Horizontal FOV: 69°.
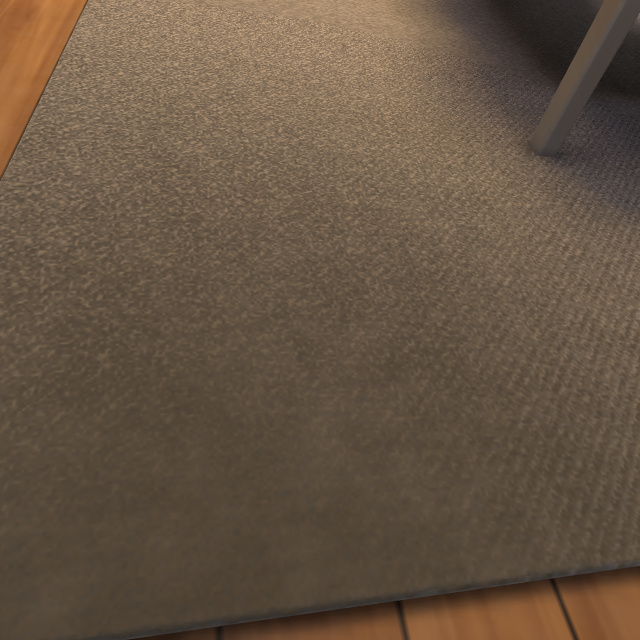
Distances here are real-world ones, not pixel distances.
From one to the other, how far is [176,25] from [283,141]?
1.436 feet

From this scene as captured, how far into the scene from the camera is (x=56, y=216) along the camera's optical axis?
0.523 meters

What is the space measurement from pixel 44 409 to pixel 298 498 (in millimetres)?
218

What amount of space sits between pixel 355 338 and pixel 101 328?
0.802 feet

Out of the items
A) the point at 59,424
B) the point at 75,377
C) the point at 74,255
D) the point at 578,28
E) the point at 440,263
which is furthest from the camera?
the point at 578,28

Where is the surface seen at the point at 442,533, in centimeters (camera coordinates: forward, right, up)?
(36.4, 9.6, -16.7)

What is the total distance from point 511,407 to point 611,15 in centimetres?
57.5

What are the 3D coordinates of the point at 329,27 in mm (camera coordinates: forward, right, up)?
(1031, 21, 647)

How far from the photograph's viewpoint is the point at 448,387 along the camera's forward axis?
45.5cm

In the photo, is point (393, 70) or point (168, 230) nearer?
point (168, 230)

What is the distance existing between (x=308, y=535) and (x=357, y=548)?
3.8 centimetres

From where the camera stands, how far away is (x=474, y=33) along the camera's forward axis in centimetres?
115.8

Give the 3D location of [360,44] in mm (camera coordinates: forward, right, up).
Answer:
(995, 86, 588)

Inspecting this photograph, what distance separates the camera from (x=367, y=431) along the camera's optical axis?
411 millimetres

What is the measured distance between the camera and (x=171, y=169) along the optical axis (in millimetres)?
611

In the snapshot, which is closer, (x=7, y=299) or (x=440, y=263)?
(x=7, y=299)

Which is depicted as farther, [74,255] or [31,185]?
[31,185]

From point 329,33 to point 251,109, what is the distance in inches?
16.06

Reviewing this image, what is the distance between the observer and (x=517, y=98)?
937 millimetres

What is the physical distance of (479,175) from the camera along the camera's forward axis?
28.41 inches

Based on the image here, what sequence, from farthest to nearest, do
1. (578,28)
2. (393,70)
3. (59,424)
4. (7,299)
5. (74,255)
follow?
(578,28) > (393,70) > (74,255) > (7,299) > (59,424)

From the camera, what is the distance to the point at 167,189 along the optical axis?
583 mm

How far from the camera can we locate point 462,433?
424mm
